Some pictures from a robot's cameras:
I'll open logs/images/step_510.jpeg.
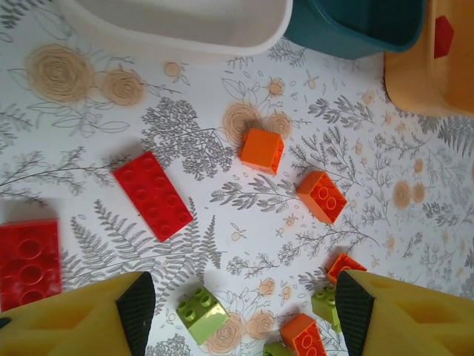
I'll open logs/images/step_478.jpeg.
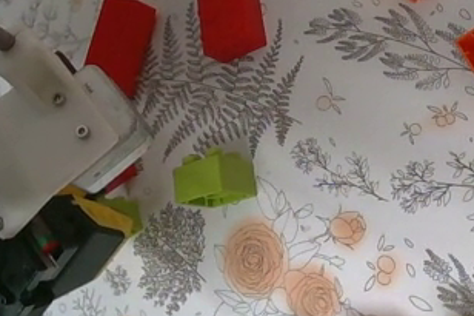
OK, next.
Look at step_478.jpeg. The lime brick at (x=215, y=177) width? 4.2 cm
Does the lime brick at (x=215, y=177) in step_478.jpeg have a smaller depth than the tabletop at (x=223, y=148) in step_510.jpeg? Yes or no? No
